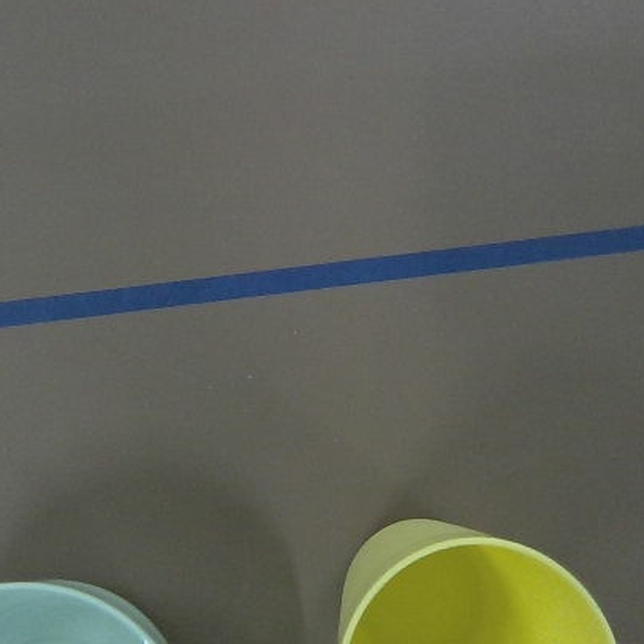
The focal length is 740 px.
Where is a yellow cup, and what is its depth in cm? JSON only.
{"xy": [431, 581], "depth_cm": 27.0}
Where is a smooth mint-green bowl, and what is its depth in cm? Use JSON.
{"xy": [48, 611], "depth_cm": 26.5}
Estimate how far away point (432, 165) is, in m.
0.30
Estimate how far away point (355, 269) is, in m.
0.29
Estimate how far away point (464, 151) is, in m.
0.30
